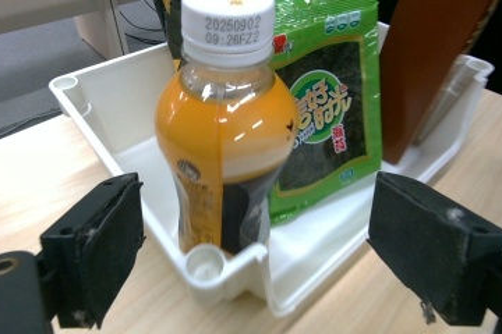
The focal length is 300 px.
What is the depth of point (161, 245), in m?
0.132
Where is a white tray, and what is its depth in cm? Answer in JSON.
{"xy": [106, 93], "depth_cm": 24.2}
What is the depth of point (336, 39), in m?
0.198
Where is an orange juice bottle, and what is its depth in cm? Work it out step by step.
Position in the image: (225, 116)
Edge pixels: (155, 126), (296, 126)
Size in pixels = 296 − 155 = 141 px
True size ≈ 5.8 cm
Depth = focal length × true size ÷ size in pixels = 300 × 5.8 ÷ 141 = 12.3 cm
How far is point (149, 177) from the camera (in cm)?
25.8
